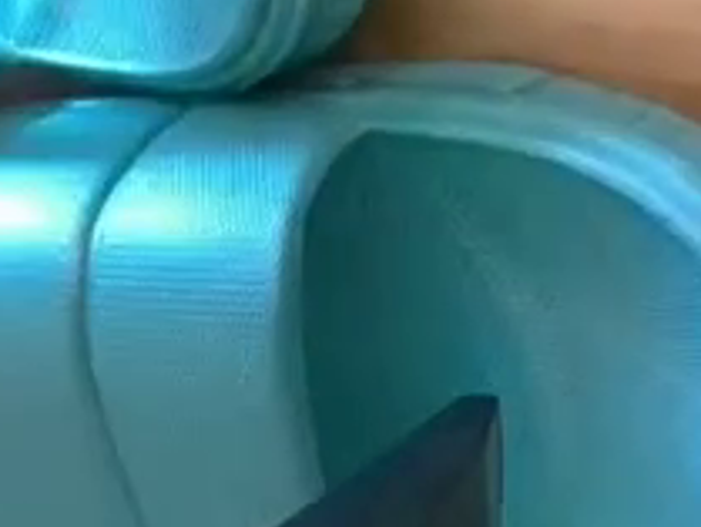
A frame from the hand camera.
> Compute the depth of the green slide located at column 290, row 364 in camera coordinates. Give it in inches. Tell me briefly.
Approximately 5.0 inches.
> dist the green slide located at column 290, row 364 to the spot at column 360, row 515 (inches)? Tell me briefly.
About 1.9 inches apart.
> need distance the spot at column 541, row 139 to the spot at column 135, row 95
Give it in inches. Tell me briefly.
Roughly 2.4 inches in a straight line.
> which is deeper the spot at column 135, row 95 or the spot at column 685, row 525
Answer in a sentence.
That's the spot at column 135, row 95.
